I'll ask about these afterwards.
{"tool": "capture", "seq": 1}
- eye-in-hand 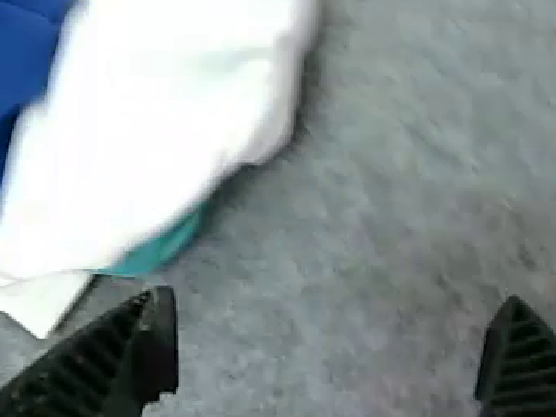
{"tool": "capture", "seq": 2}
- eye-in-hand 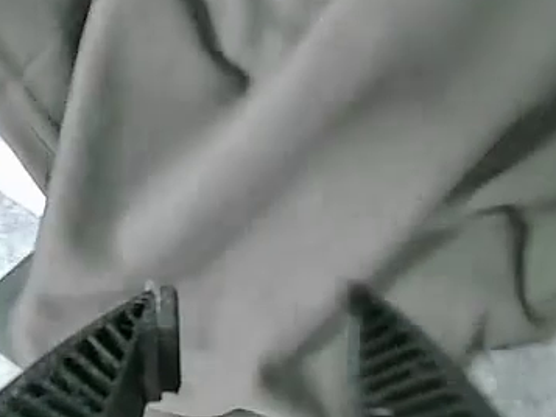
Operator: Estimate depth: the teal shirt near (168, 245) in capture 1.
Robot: 276 mm or so.
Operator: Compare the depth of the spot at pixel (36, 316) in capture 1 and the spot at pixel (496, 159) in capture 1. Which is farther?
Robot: The farther one is the spot at pixel (496, 159) in capture 1.
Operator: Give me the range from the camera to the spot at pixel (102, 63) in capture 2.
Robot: About 232 mm.
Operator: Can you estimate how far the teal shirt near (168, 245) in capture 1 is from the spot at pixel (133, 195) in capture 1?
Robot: My estimate is 36 mm.
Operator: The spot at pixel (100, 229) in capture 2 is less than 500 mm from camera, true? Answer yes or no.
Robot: yes
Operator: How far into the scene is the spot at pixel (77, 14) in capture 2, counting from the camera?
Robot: I'd say 239 mm.
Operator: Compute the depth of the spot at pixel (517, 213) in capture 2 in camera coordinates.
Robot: 244 mm, roughly.
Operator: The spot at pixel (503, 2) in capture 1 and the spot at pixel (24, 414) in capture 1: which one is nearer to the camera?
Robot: It looks like the spot at pixel (24, 414) in capture 1 is nearer.
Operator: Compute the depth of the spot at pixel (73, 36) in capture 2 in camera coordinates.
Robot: 239 mm.
